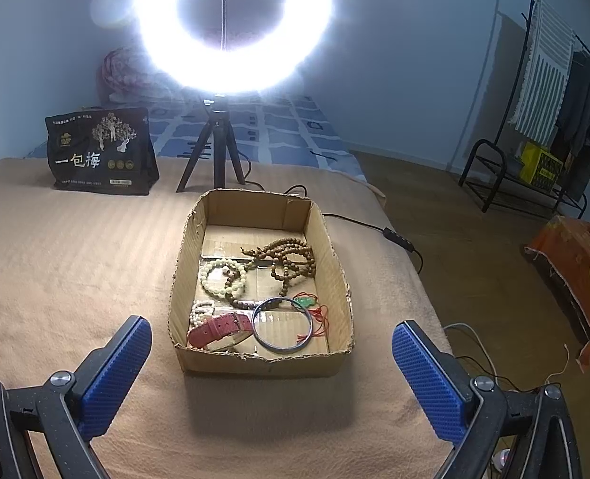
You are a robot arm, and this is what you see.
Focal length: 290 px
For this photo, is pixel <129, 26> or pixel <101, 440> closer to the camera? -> Pixel <101, 440>, by the look of it.
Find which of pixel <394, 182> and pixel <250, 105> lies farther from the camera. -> I'd go with pixel <394, 182>.
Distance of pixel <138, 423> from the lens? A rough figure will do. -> Looks like 20 centimetres.
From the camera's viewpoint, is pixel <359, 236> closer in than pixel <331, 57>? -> yes
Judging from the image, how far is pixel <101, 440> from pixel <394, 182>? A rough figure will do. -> About 168 centimetres.
